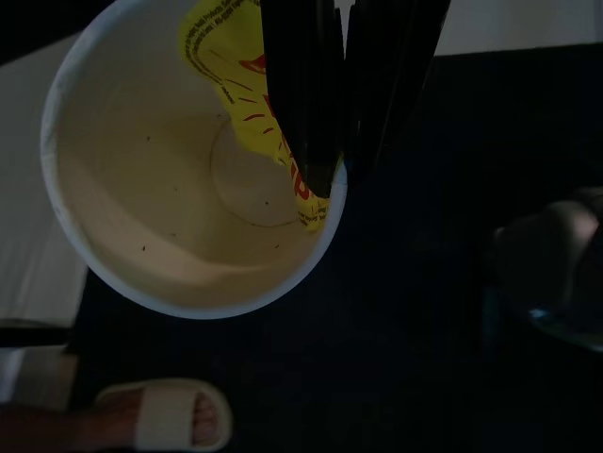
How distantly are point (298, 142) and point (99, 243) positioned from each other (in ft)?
0.244

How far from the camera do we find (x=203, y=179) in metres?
0.172

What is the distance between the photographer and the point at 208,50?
0.092m

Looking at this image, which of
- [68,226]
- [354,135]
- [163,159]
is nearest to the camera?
[354,135]

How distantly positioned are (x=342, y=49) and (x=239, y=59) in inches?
1.42

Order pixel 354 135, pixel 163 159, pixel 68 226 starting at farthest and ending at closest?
pixel 163 159
pixel 68 226
pixel 354 135

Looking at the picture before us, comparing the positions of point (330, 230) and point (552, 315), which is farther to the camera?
point (552, 315)

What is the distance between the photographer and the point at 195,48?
9.3 cm

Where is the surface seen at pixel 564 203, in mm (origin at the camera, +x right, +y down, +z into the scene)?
(160, -18, 225)

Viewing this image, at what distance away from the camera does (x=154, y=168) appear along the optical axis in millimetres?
147

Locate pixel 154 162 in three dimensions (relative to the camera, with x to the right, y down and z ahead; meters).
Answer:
(-0.058, -0.028, 0.147)

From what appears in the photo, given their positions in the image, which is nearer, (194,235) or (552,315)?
(194,235)

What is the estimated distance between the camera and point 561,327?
22.6 centimetres

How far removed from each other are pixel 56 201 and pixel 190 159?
70mm

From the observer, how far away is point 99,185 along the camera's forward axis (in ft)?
0.398

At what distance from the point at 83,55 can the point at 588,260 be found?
24.7 cm

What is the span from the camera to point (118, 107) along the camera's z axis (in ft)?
0.387

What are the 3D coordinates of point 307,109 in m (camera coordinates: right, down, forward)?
(0.001, -0.023, 0.070)

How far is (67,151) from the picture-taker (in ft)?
0.351

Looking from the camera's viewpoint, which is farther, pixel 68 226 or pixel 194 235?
pixel 194 235

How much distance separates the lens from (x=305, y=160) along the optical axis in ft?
0.263
